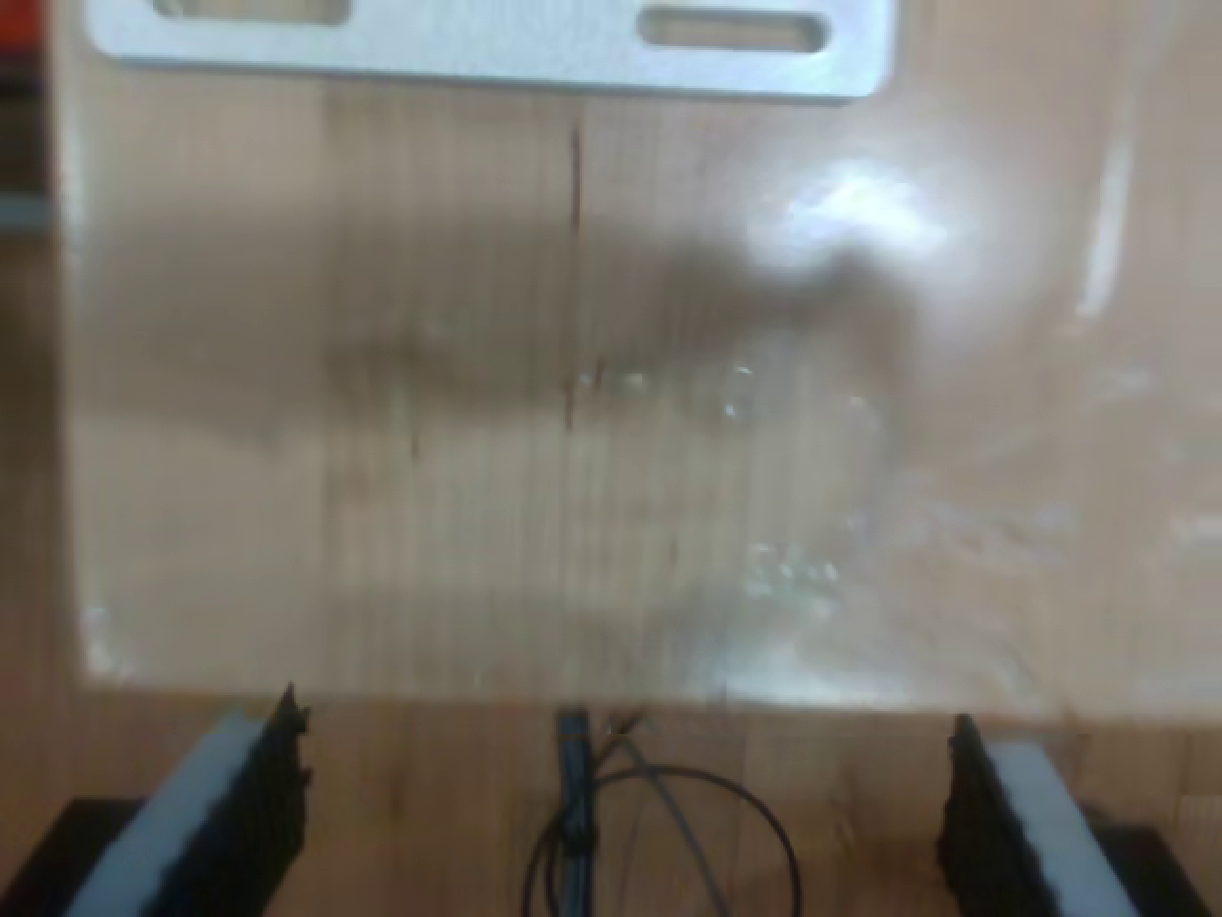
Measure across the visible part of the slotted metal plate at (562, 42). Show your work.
True span ≈ 13.2 cm
Opposite edges: (102, 50), (892, 50)
Apparent span = 892 - 102 = 790 px
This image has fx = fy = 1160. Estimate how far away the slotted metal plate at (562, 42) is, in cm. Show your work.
Depth = focal length * true span / apparent span = 1160 * 13.2 / 790 = 19.4 cm
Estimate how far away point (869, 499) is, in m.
0.219
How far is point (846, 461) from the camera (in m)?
0.217
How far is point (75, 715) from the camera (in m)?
0.696
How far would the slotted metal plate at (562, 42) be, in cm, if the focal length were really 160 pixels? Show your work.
Depth = focal length * true span / apparent span = 160 * 13.2 / 790 = 2.7 cm
